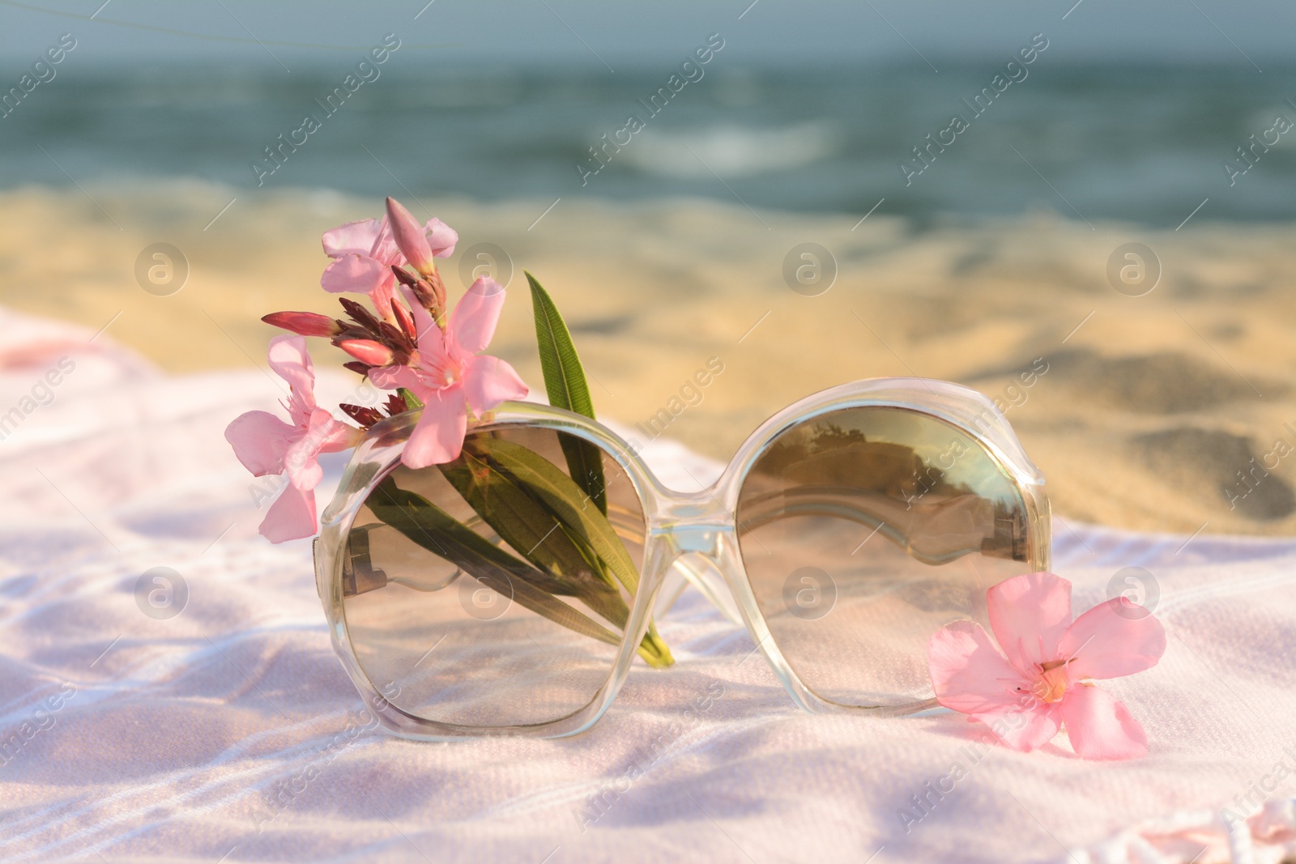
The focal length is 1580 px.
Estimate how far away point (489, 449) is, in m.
0.307
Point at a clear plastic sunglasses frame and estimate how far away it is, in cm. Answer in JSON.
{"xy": [667, 534], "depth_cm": 31.4}
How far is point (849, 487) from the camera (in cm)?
31.5
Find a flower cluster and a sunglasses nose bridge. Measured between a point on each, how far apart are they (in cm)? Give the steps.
Flower cluster: pixel (381, 356), depth ≈ 29.0 cm
Sunglasses nose bridge: pixel (693, 525), depth ≈ 31.5 cm
Gap across the image ≈ 6.6 cm
Depth gap = 31.5 − 29.0 = 2.5 cm
Distance = √(gap across the image² + depth gap²) = √(6.6² + 2.5²) = 7.1 cm
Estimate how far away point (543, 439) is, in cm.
30.9
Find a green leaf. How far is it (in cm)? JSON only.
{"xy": [477, 557], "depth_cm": 31.4}
